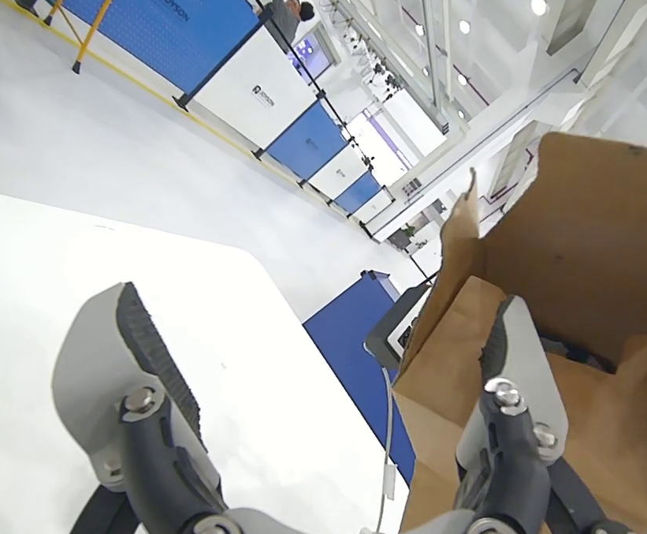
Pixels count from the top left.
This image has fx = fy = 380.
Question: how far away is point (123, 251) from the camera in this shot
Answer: 48.4 centimetres.

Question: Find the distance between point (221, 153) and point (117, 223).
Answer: 337.8 centimetres.

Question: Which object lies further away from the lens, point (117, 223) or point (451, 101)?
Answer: Point (451, 101).

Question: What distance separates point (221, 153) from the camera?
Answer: 366.6 centimetres.

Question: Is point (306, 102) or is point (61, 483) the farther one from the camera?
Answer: Point (306, 102).

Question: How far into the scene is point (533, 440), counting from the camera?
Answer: 7.2 centimetres.

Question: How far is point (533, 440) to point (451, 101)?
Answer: 709.6 centimetres.

